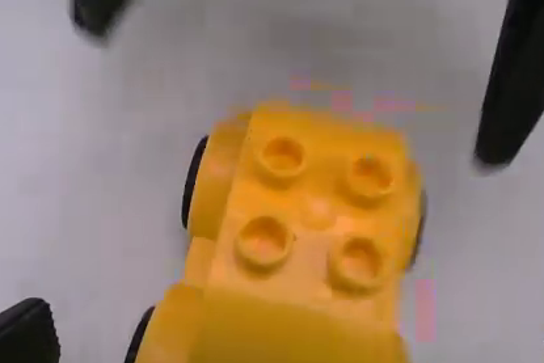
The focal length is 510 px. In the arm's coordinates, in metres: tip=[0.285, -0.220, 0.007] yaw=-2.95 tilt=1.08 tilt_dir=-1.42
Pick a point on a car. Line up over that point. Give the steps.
Car: at (291, 316)
Where the gripper would land: (303, 322)
Gap right in the image ~ -0.003 m
Gap up in the image ~ -0.001 m
Image right, in the arm's axes = (cos(yaw), sin(yaw)) = (cos(-2.95), sin(-2.95)) = (-0.982, -0.190)
Image up, in the arm's axes = (-sin(yaw), cos(yaw)) = (0.190, -0.982)
Move = gap right * image right + gap up * image up = -0.003 * (-0.982, -0.190) + (-0.001) * (0.190, -0.982) = (0.003, 0.002) m
Goal = tip + move = (0.285, -0.220) + (0.003, 0.002) = (0.288, -0.218) m
Length of the move = sqrt(0.003**2 + 0.002**2) = 0.004 m
Lined up already (within 0.02 m)? 0.004 < 0.02, so yes
